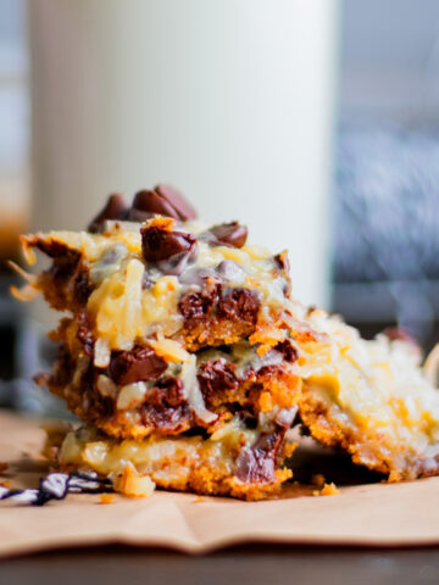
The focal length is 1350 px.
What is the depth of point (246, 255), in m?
0.283
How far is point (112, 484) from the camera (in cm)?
27.3
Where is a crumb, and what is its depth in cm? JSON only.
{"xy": [134, 484], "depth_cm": 26.8}
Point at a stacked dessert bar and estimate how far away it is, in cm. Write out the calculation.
Pixel: (172, 349)
Edges: (109, 200), (238, 495)
Span in the image = sqrt((238 - 109)^2 + (495 - 200)^2) = 322 px
Real span: about 6.6 cm
Distance = focal length * real span / span in the image = 1350 * 6.6 / 322 = 27.7 cm
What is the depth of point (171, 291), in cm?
27.2
